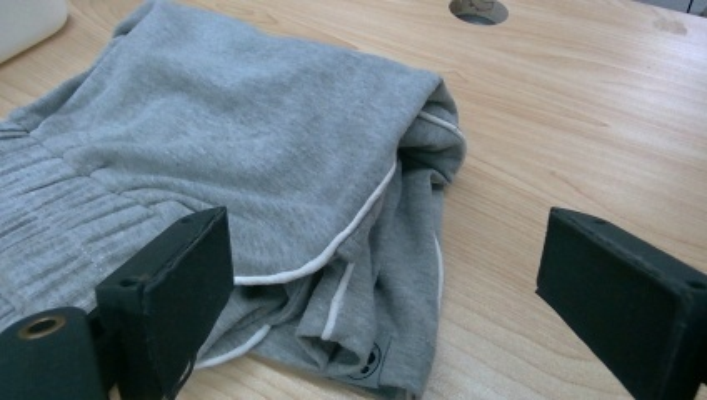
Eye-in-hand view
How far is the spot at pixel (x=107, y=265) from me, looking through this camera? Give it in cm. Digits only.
11.4
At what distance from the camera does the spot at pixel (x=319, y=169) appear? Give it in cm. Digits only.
14.4
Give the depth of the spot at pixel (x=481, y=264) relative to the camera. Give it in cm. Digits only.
17.2
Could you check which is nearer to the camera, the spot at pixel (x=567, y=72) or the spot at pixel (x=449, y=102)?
spot at pixel (x=449, y=102)
